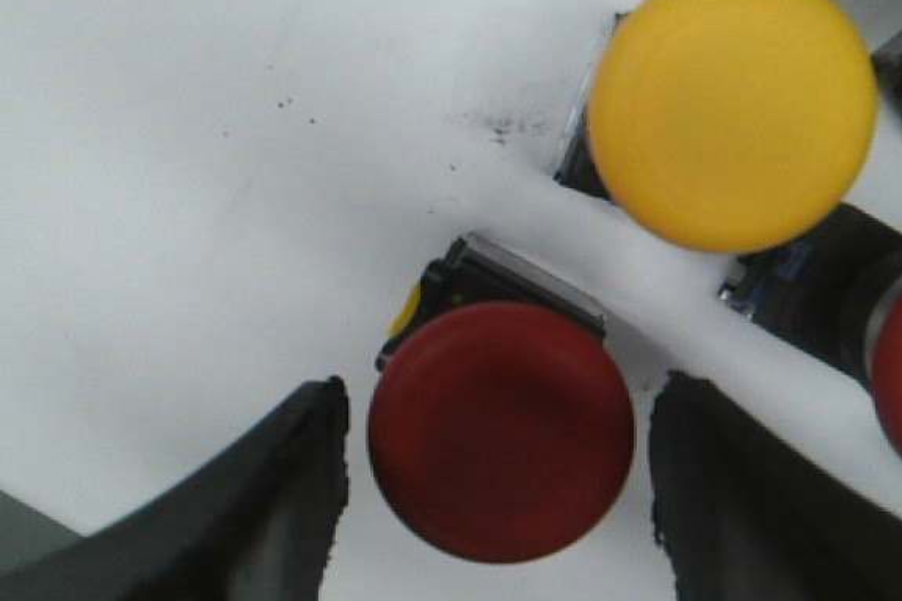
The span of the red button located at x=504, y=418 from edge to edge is 3.8 cm.
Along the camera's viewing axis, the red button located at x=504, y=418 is 10.8 cm out.
